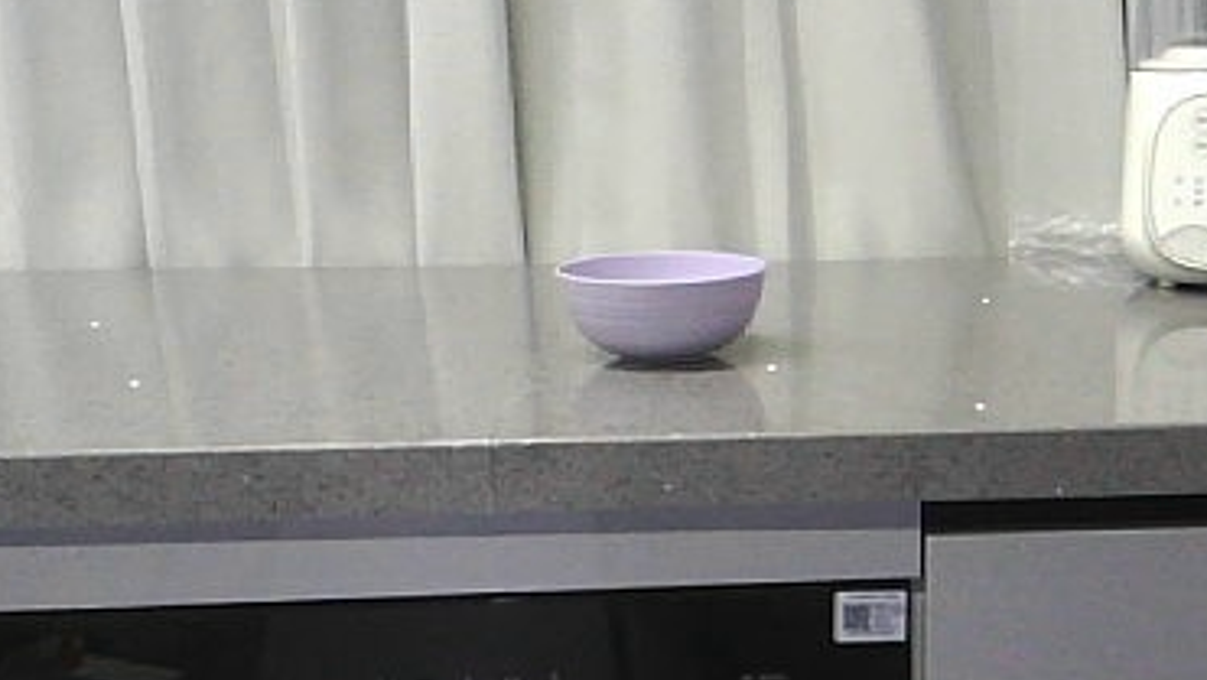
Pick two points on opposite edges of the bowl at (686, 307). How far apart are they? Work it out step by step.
Actual span ~ 11.0 cm
Opposite edges: (570, 307), (753, 307)
Span in the image = 753 - 570 = 183 px
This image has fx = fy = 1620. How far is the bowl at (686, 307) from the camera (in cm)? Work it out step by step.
Depth = focal length * actual span / span in the image = 1620 * 11.0 / 183 = 97.4 cm
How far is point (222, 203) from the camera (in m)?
1.420
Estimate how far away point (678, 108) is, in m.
1.419
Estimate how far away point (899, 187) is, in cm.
145.0
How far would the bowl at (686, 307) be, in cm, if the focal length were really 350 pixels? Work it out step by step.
Depth = focal length * actual span / span in the image = 350 * 11.0 / 183 = 21.0 cm
